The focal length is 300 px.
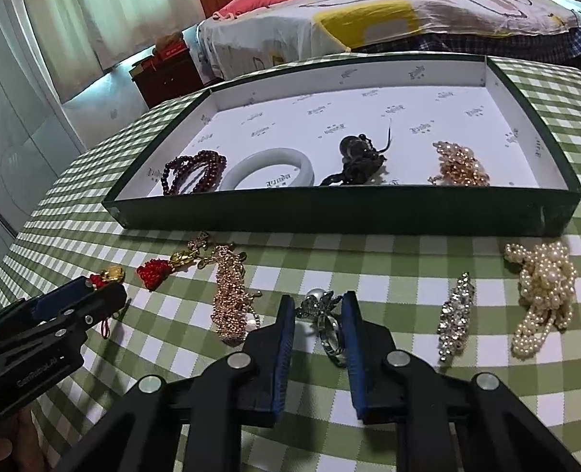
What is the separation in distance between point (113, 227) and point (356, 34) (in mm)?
498

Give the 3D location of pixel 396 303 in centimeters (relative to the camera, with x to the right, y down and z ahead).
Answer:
(4.8, 3.1, 12.7)

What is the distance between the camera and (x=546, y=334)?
84 mm

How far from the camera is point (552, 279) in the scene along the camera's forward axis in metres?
0.083

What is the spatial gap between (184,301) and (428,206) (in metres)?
0.145

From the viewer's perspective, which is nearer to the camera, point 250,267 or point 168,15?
point 250,267

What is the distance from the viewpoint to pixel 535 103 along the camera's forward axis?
0.641 ft

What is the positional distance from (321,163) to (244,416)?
0.593 ft

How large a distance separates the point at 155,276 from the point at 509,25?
38.18 inches

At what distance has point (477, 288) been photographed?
11.6cm

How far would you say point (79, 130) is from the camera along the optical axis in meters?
1.991

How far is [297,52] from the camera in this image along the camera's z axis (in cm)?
51.4

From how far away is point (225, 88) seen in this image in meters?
0.334

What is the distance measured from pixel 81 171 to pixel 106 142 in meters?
0.087

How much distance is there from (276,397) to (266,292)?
8.9cm

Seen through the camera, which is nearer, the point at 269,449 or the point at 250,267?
the point at 269,449

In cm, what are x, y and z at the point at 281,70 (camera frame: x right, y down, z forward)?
(-1.3, -18.7, 29.8)

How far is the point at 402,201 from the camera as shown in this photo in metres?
0.129

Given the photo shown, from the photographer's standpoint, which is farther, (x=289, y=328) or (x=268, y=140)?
(x=268, y=140)

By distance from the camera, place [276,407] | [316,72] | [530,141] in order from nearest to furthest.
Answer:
[276,407] < [530,141] < [316,72]

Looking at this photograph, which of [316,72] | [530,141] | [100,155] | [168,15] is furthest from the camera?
[168,15]

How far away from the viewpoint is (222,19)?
1618mm

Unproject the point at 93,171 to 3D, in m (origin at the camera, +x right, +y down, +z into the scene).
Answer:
(-0.340, -0.108, 0.413)
